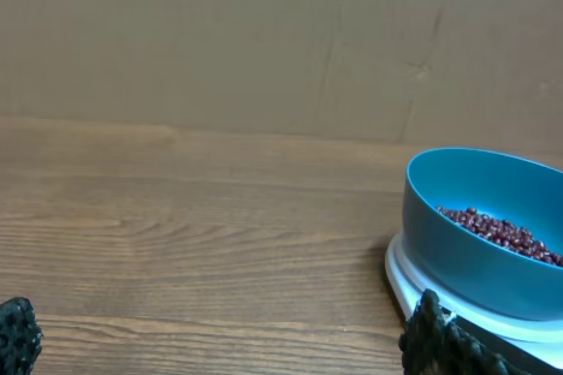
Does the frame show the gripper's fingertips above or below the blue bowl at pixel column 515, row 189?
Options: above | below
below
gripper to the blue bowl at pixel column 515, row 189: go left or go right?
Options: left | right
right
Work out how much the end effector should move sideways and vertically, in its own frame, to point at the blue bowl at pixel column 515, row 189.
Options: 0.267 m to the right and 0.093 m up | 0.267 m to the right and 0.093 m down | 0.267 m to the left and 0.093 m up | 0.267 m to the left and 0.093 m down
0.267 m to the right and 0.093 m down
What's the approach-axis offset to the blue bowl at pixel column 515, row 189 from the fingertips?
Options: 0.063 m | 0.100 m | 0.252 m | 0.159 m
0.252 m
